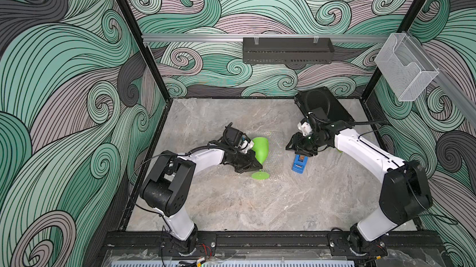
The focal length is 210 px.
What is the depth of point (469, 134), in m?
0.664
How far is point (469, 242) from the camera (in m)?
0.662
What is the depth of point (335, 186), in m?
0.894
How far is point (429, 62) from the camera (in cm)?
77.7
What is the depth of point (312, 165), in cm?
96.2
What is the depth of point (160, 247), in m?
0.737
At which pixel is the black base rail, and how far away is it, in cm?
(118, 240), 76.4 cm
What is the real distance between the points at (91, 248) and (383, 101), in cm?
140.2
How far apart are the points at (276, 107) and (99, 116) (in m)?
0.818
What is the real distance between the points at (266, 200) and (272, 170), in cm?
13.2
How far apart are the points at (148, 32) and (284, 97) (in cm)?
79.4
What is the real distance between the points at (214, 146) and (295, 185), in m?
0.431
